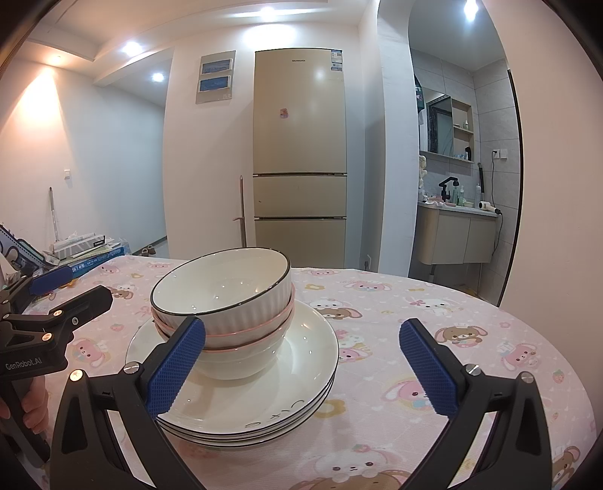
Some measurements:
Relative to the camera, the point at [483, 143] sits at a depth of 1.468m.
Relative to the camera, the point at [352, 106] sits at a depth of 1.527m.
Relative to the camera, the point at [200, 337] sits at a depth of 0.100m.
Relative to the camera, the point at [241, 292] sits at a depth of 0.204m.
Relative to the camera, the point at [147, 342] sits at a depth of 0.192m.
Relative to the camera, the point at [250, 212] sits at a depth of 1.530m.
